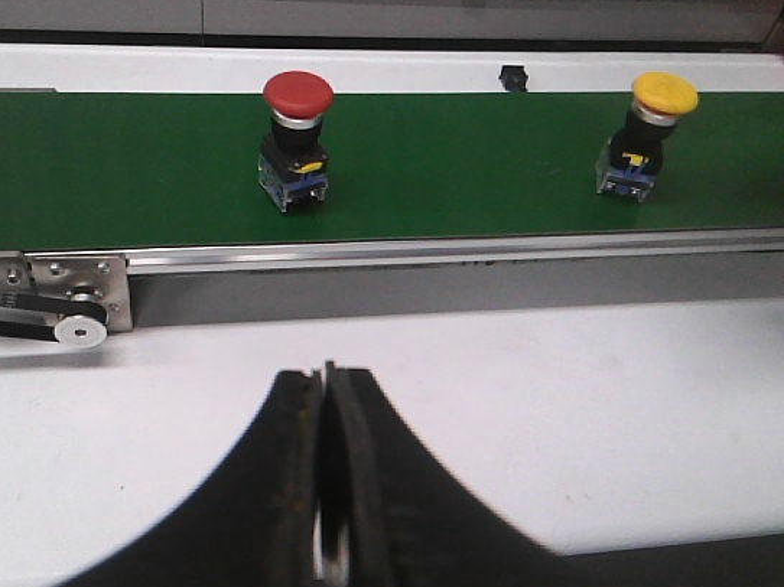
Input: Rotating the image by a full turn, which half holds the yellow button at (663, 91), right or left?
Output: right
Input: If the yellow button at (663, 91) tows the red button at (298, 94) behind it, which way is the pair heading in the image, left or right?
Output: right
